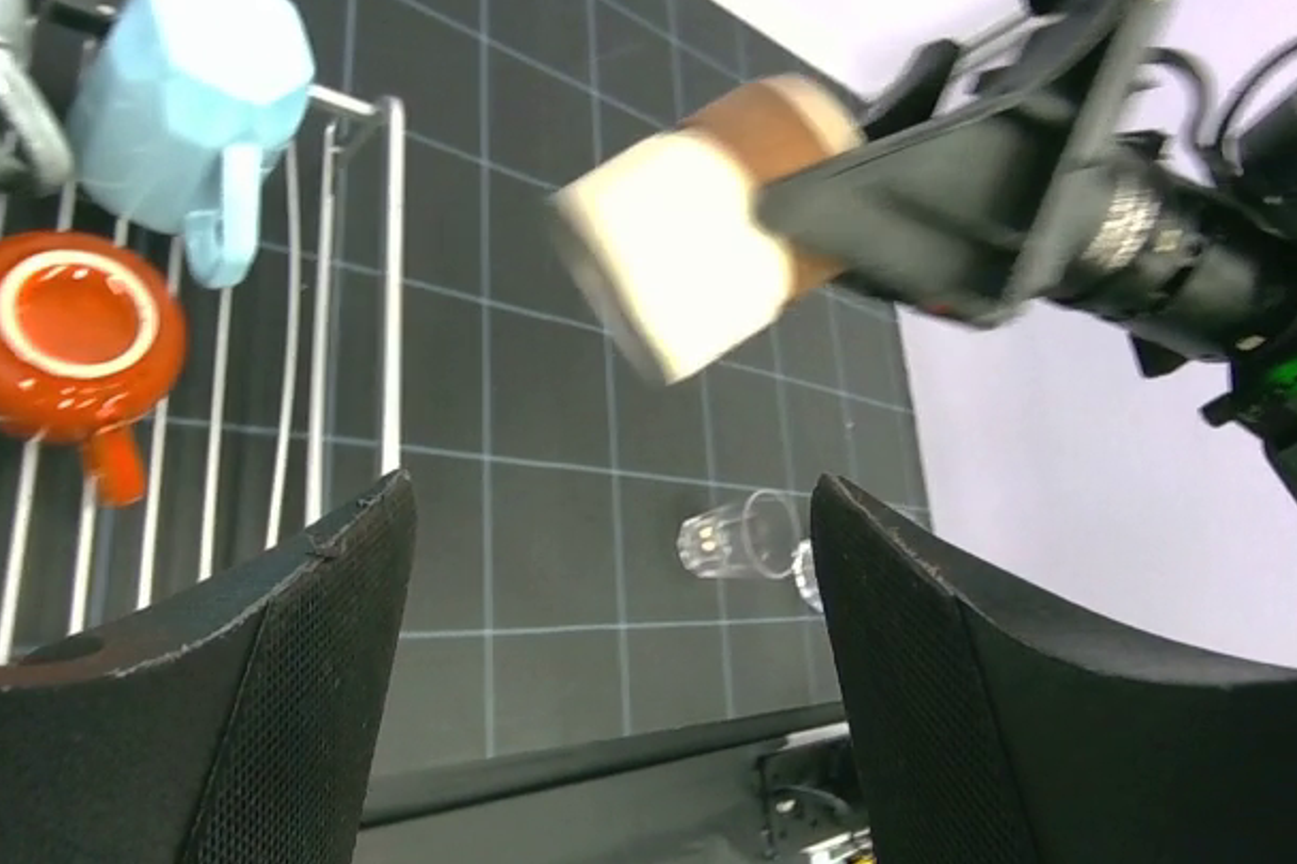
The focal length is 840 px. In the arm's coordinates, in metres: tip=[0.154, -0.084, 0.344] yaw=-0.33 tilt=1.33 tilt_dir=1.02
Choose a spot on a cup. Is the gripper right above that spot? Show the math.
Cup: pixel (67, 336)
Going straight down, the gripper lands at: (141, 635)
Gap right in the image ≈ -0.066 m
Gap up in the image ≈ 0.095 m
Image right, in the arm's axes = (cos(yaw), sin(yaw)) = (cos(-0.33), sin(-0.33)) = (0.946, -0.324)
Image up, in the arm's axes = (-sin(yaw), cos(yaw)) = (0.324, 0.946)
Move = gap right · image right + gap up · image up = -0.066 · (0.946, -0.324) + 0.095 · (0.324, 0.946) = (-0.032, 0.111) m
New position = tip + move = (0.154, -0.084) + (-0.032, 0.111) = (0.122, 0.027) m
Length of the move = √((-0.032)² + 0.111²) = 0.116 m
Lined up (within 0.02 m)? 0.116 ≥ 0.02, so no
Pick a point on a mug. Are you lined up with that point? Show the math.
Mug: pixel (195, 90)
Going straight down, the gripper lands at: (141, 635)
Gap right in the image ≈ -0.050 m, ignoring height (the point only appears right of the landing spot because of the viewpoint)
Gap up in the image ≈ 0.187 m
Image right, in the arm's axes = (cos(yaw), sin(yaw)) = (cos(-0.33), sin(-0.33)) = (0.946, -0.324)
Image up, in the arm's axes = (-sin(yaw), cos(yaw)) = (0.324, 0.946)
Move = gap right · image right + gap up · image up = -0.050 · (0.946, -0.324) + 0.187 · (0.324, 0.946) = (0.013, 0.193) m
New position = tip + move = (0.154, -0.084) + (0.013, 0.193) = (0.167, 0.109) m
Length of the move = √(0.013² + 0.193²) = 0.193 m
Lined up (within 0.02 m)? 0.193 ≥ 0.02, so no
